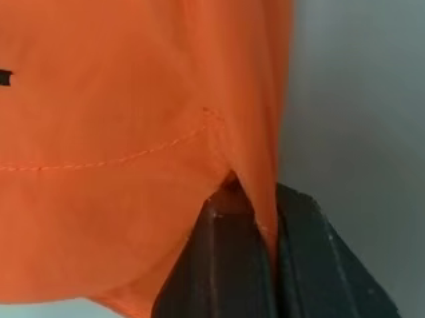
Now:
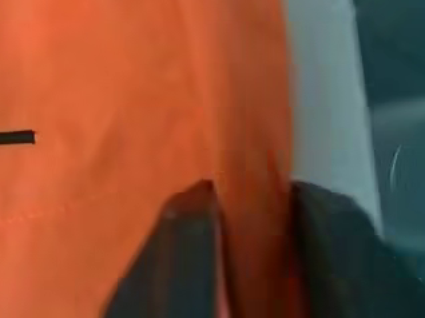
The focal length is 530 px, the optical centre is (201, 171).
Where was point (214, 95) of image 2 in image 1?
moved
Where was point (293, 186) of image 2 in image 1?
on the gripper
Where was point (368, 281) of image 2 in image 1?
on the gripper
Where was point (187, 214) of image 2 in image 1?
on the gripper
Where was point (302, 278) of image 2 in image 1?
on the gripper
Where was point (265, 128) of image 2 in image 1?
moved
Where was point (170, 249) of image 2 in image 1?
on the gripper
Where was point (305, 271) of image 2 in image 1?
on the gripper
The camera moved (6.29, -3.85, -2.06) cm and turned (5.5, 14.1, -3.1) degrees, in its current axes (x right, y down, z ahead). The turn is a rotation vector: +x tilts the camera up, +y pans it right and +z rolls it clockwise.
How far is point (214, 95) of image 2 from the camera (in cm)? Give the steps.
Match in image 1: it moved, so can't triangulate
Estimated depth: about 8.9 cm
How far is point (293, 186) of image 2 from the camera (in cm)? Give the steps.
Match in image 1: it moves with the camera, so can't triangulate
Estimated depth: about 9.1 cm
